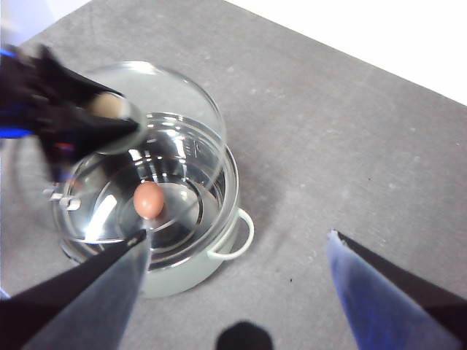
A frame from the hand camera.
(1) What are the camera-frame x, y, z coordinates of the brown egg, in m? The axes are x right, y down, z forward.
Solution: -0.125, 0.037, 0.459
